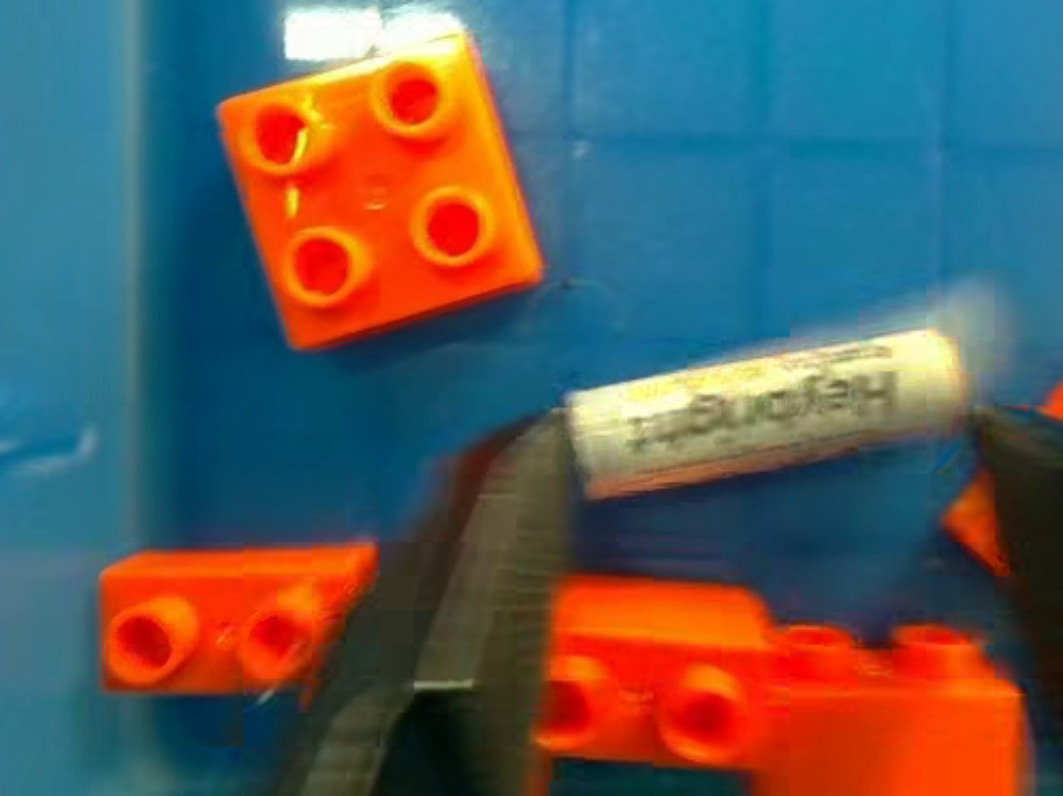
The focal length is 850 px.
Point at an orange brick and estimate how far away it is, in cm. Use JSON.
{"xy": [376, 178], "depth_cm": 10.5}
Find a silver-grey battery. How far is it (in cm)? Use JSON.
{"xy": [688, 425], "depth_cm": 10.8}
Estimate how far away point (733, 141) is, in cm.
12.0
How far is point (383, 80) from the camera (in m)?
0.10
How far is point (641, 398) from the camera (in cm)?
11.0
